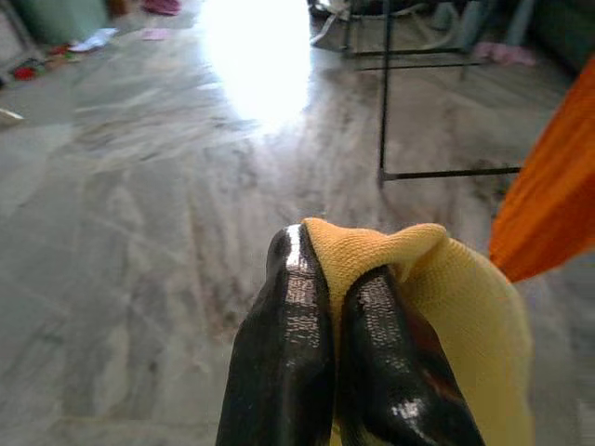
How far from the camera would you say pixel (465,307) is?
About 9.8 centimetres from the camera.

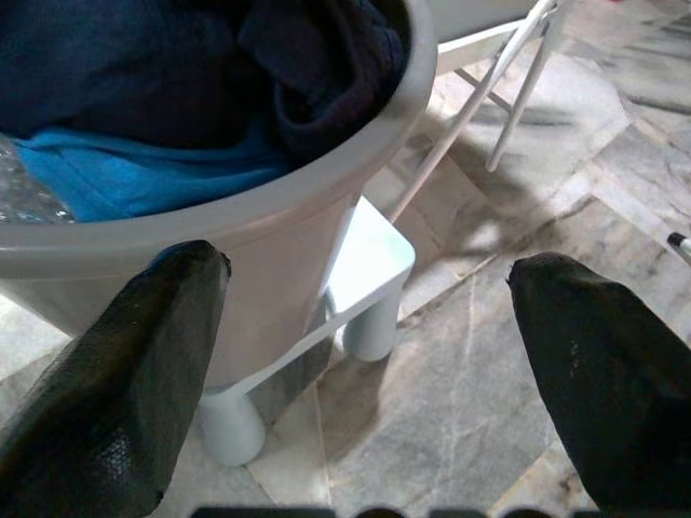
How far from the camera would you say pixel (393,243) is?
About 53.9 centimetres from the camera.

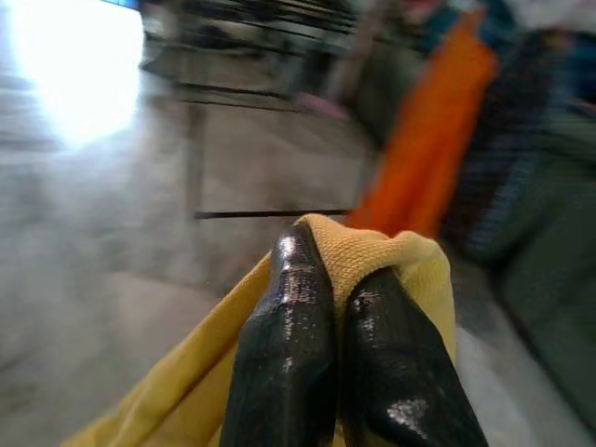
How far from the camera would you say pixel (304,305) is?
About 6.2 centimetres from the camera.

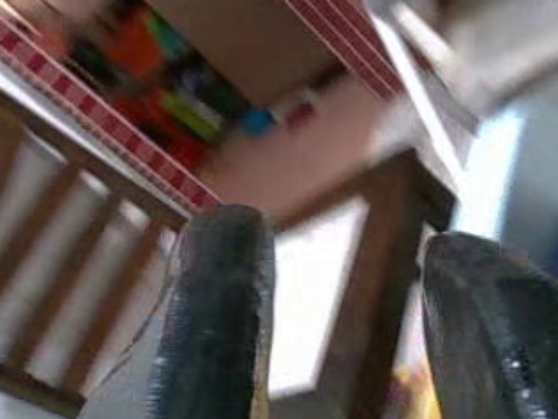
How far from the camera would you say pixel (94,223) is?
About 111.4 centimetres from the camera.

